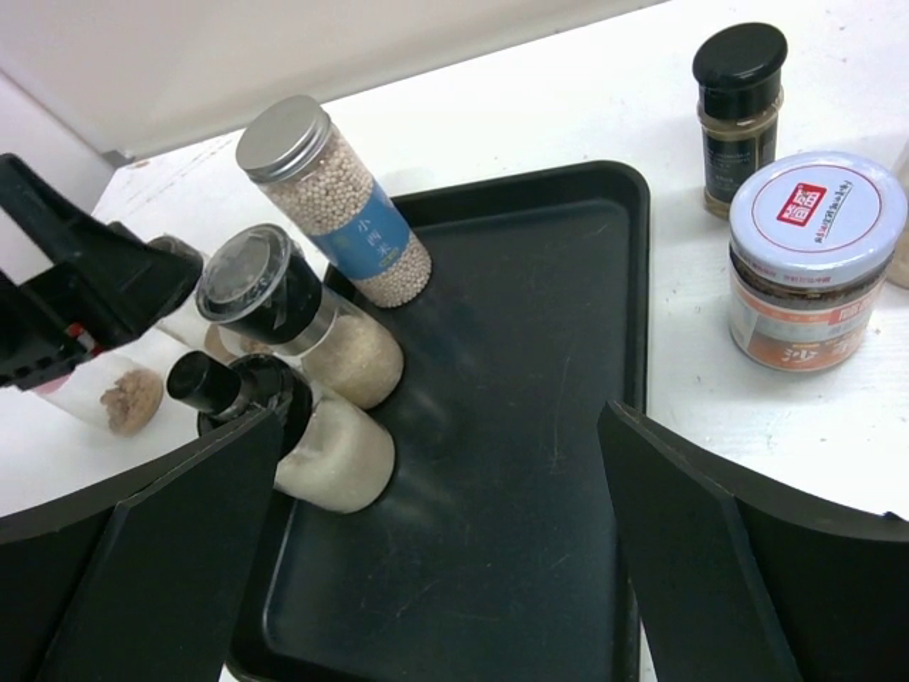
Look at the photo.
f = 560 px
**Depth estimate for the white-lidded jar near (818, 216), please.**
0.219 meters

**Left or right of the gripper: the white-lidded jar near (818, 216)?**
Right

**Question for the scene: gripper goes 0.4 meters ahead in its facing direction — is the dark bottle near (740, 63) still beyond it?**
No

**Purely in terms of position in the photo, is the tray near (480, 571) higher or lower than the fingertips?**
Lower

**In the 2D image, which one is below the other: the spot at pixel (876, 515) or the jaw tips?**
The spot at pixel (876, 515)

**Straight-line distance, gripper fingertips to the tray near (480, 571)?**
0.185 meters

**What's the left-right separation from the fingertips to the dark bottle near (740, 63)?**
Right by 0.141 meters

